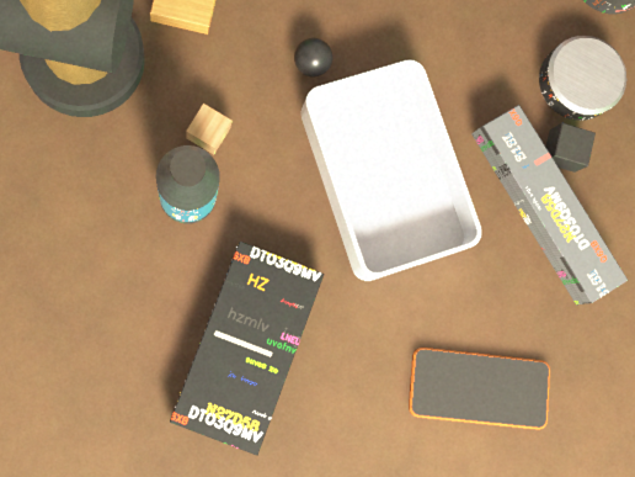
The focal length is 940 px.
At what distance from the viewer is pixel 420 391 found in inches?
37.41

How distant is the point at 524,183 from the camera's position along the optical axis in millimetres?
956

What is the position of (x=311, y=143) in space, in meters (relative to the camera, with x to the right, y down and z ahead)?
(-0.006, -0.097, 0.962)

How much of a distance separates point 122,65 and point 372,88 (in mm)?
258

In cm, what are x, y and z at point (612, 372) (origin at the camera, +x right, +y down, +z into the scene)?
(30.1, 13.7, 98.8)

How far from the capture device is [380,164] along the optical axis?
3.202ft

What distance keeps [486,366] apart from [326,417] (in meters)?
0.168

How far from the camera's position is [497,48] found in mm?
1011

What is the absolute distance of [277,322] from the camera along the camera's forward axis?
35.75 inches

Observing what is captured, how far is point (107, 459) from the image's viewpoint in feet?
2.987

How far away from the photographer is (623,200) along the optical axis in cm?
101.0

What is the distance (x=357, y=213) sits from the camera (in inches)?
38.06

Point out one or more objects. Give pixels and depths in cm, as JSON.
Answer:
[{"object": "ball", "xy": [313, 57], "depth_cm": 94.2}, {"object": "box", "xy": [247, 348], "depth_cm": 90.1}, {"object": "block", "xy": [183, 5], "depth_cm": 94.3}]
